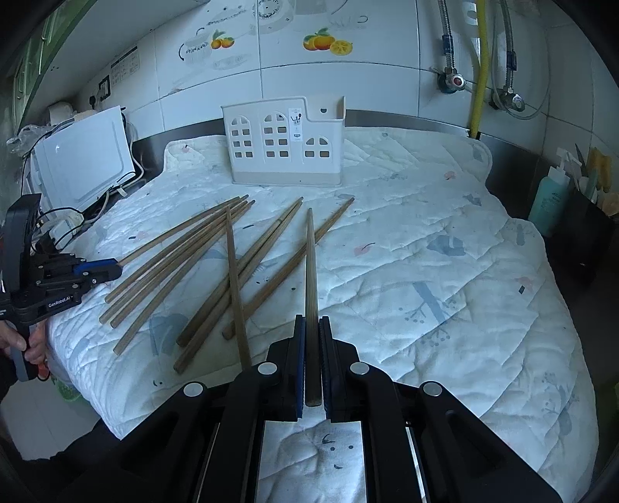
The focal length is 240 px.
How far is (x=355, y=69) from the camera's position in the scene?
1.136ft

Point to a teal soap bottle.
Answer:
(549, 201)

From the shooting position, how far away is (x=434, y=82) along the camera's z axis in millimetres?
315

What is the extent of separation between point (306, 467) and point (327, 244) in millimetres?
192

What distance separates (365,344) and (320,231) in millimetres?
136

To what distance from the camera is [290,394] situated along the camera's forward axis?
0.06 m

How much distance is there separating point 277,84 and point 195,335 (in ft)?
1.64

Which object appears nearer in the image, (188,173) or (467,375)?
(467,375)

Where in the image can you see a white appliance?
[83,163]

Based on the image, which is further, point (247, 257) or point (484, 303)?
point (247, 257)

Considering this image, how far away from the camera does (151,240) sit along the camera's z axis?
10.21 inches

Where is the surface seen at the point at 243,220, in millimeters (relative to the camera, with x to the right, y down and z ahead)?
(-79, -52, 282)

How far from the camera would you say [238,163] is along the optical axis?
365mm

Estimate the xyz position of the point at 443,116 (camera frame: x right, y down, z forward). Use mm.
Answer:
(271, -296, 355)

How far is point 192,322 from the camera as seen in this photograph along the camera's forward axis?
0.17 meters

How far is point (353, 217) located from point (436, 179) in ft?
0.79

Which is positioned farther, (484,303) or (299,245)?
(299,245)

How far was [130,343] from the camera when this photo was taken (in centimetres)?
14.7

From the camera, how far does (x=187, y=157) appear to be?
0.51 meters
